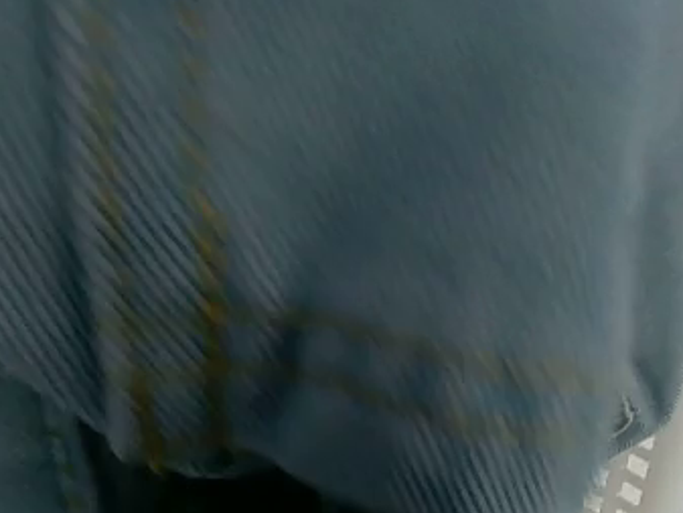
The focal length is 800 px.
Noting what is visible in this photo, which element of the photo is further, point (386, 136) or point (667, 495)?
point (667, 495)

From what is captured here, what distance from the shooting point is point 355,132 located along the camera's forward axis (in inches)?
3.62

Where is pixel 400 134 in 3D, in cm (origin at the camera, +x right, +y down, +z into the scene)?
(0.7, -1.4, 9.3)

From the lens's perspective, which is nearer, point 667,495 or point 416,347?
point 416,347

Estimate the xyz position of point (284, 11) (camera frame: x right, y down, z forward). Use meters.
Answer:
(-0.006, -0.027, 0.091)

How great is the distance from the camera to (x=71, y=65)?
0.283ft

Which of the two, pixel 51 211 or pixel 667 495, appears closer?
pixel 51 211

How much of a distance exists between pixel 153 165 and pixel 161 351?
2.0cm

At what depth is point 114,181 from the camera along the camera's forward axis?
86 mm

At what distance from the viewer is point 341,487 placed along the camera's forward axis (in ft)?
0.289

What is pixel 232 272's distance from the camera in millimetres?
88

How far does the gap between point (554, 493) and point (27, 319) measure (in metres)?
0.061

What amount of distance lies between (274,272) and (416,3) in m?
0.035

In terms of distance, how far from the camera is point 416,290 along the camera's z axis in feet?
0.293

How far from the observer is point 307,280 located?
9.0 centimetres

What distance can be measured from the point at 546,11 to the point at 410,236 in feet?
0.106

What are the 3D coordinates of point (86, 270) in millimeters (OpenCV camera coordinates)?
(-27, 2, 87)

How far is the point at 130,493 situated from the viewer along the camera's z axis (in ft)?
0.342

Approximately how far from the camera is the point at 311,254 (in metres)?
0.090

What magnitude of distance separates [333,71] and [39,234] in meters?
0.036
